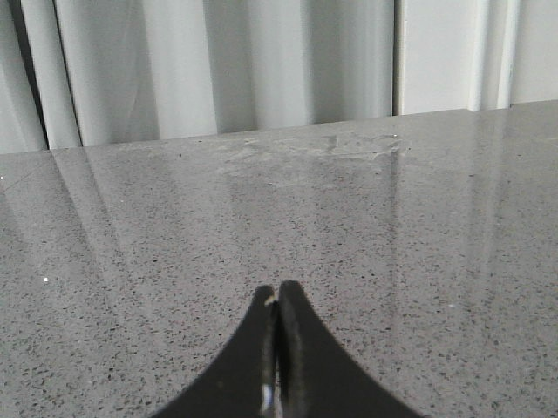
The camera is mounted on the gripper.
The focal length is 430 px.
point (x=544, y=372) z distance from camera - 209 mm
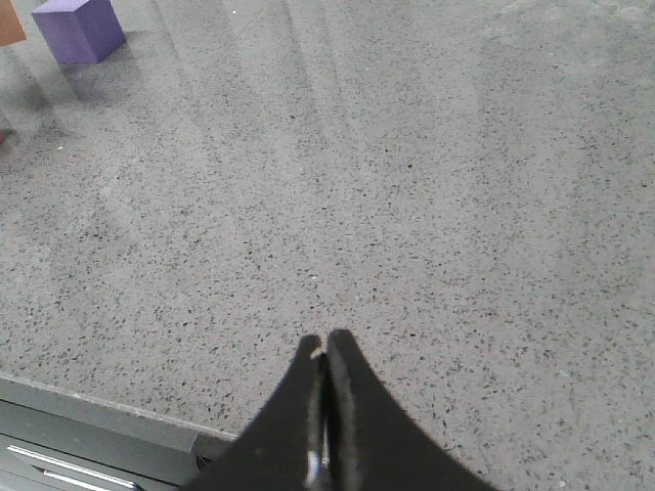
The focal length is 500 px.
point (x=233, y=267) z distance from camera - 324 mm
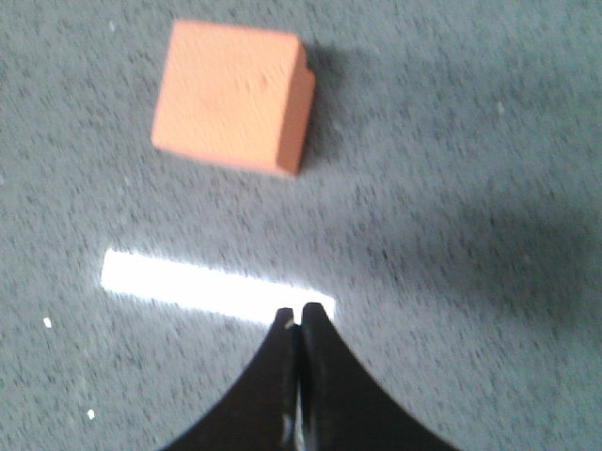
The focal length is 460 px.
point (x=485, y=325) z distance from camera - 252 mm
